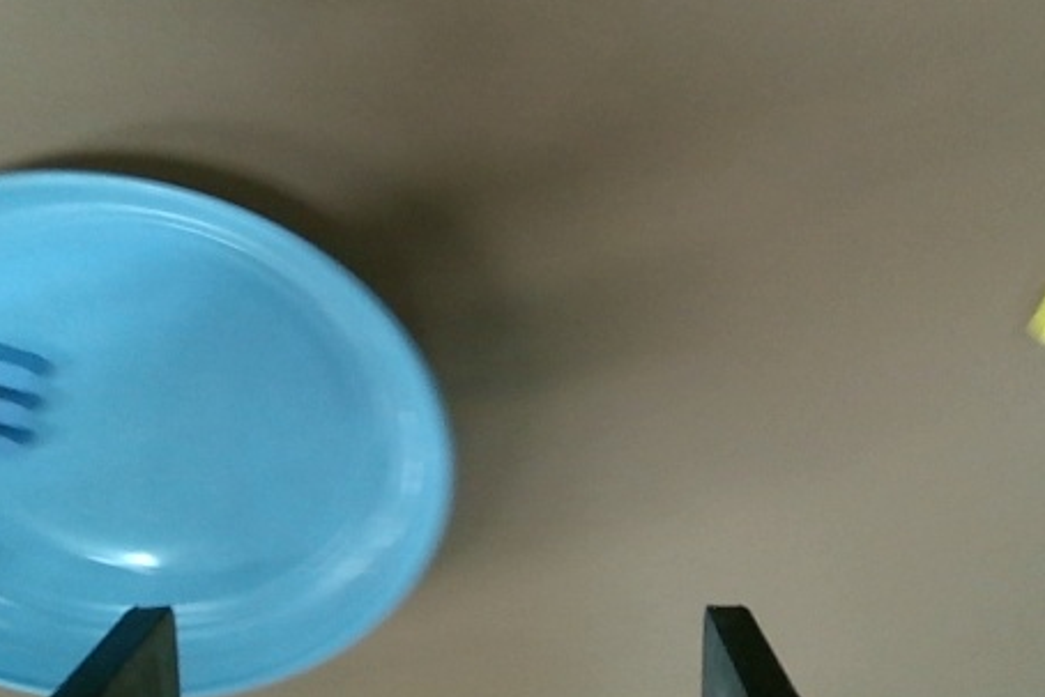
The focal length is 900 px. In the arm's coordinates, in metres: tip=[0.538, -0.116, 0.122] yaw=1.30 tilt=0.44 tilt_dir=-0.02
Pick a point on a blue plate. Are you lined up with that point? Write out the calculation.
Blue plate: pixel (60, 399)
Spot straight below the gripper: (415, 284)
Offset right in the image ~ -0.111 m
Offset up in the image ~ -0.028 m
Image right, in the arm's axes = (cos(yaw), sin(yaw)) = (cos(1.30), sin(1.30)) = (0.267, 0.964)
Image up, in the arm's axes = (-sin(yaw), cos(yaw)) = (-0.964, 0.267)
Move = offset right * image right + offset up * image up = -0.111 * (0.267, 0.964) + (-0.028) * (-0.964, 0.267) = (-0.003, -0.114) m
New position = tip + move = (0.538, -0.116) + (-0.003, -0.114) = (0.535, -0.230) m
Length of the move = sqrt((-0.003)**2 + (-0.114)**2) = 0.114 m
Lined up (within 0.02 m)? 0.114 >= 0.02, so no
